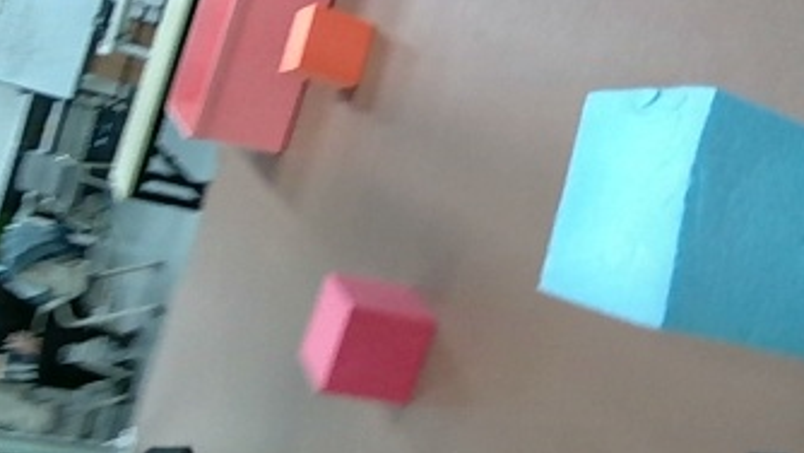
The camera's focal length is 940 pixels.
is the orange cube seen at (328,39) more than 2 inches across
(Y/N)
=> Y
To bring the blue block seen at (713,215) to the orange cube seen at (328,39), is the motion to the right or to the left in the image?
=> left
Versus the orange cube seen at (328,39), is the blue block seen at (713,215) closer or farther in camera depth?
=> closer
